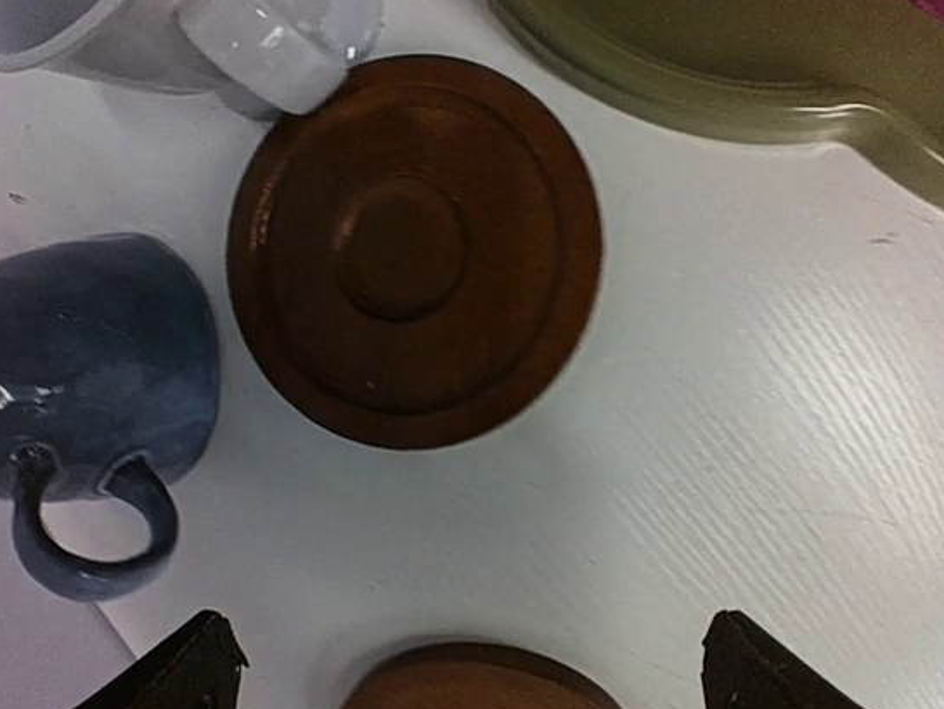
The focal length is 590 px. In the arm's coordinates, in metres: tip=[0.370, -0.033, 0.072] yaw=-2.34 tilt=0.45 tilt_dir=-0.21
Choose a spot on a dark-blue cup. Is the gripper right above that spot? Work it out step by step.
Dark-blue cup: pixel (85, 357)
Going straight down, the gripper lands at: (537, 517)
Error right in the image: about -0.109 m
Error up in the image: about 0.048 m
Image right, in the arm's axes = (cos(yaw), sin(yaw)) = (cos(-2.34), sin(-2.34)) = (-0.696, -0.718)
Image up, in the arm's axes = (-sin(yaw), cos(yaw)) = (0.718, -0.696)
Move = error right * image right + error up * image up = -0.109 * (-0.696, -0.718) + 0.048 * (0.718, -0.696) = (0.110, 0.045) m
Target = tip + move = (0.370, -0.033) + (0.110, 0.045) = (0.480, 0.012) m
Distance to move = sqrt(0.110^2 + 0.045^2) = 0.119 m
Lined up (within 0.02 m)? 0.119 >= 0.02, so no
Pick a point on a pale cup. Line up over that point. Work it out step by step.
Pale cup: pixel (163, 2)
Going straight down, the gripper lands at: (537, 517)
Error right in the image: about -0.047 m
Error up in the image: about 0.110 m
Image right, in the arm's axes = (cos(yaw), sin(yaw)) = (cos(-2.34), sin(-2.34)) = (-0.696, -0.718)
Image up, in the arm's axes = (-sin(yaw), cos(yaw)) = (0.718, -0.696)
Move = error right * image right + error up * image up = -0.047 * (-0.696, -0.718) + 0.110 * (0.718, -0.696) = (0.112, -0.043) m
Target = tip + move = (0.370, -0.033) + (0.112, -0.043) = (0.482, -0.076) m
Distance to move = sqrt(0.112^2 + (-0.043)^2) = 0.120 m
Already lined up (within 0.02 m)? 0.120 >= 0.02, so no
